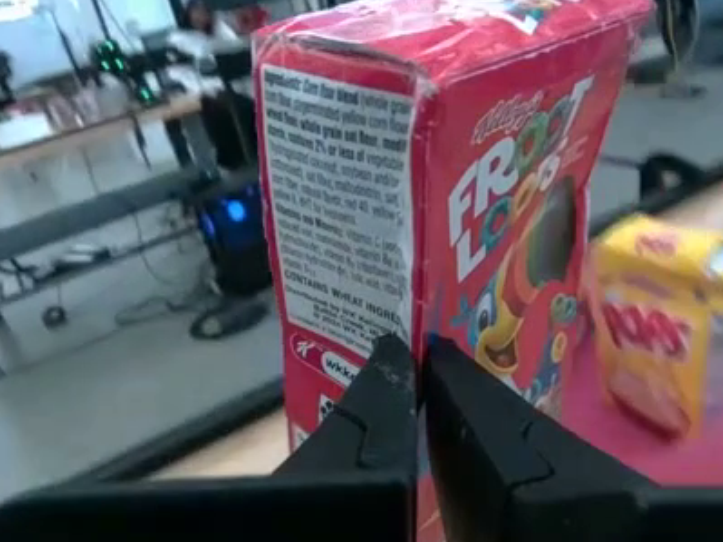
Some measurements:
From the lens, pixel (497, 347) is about 12.9 centimetres away.
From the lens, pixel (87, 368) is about 240.3 centimetres away.
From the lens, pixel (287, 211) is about 10.7 centimetres away.
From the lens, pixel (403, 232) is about 9.4 centimetres away.
